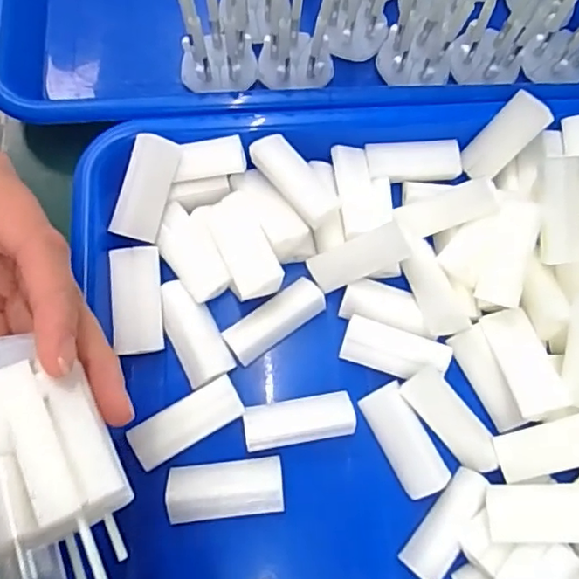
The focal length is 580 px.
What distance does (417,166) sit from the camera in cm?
27.2

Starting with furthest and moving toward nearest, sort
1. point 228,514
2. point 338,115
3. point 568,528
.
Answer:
point 338,115 → point 228,514 → point 568,528

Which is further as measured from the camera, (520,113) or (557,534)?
(520,113)

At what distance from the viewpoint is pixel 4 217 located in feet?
0.61

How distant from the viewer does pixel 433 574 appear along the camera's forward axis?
0.24 m

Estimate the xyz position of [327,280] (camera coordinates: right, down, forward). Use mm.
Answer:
(17, -4, 259)

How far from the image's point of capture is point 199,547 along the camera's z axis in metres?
0.24

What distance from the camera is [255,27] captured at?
305mm

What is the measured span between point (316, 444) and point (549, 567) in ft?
0.32

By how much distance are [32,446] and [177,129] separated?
0.503 feet

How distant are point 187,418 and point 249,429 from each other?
0.03m

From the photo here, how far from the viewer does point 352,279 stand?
257mm

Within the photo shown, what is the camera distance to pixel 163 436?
242 mm

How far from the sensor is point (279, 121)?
0.27 metres

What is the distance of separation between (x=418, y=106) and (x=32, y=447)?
214 mm

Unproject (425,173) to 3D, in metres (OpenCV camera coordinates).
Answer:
(0.066, -0.056, 0.274)

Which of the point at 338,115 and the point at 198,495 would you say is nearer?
the point at 198,495

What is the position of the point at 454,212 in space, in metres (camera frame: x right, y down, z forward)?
(0.074, -0.035, 0.256)

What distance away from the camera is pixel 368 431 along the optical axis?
0.830ft

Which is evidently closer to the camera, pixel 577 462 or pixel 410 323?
pixel 577 462

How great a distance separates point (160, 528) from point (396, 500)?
96 mm

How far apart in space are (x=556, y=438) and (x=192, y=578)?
0.502 ft

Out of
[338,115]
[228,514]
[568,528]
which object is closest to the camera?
[568,528]
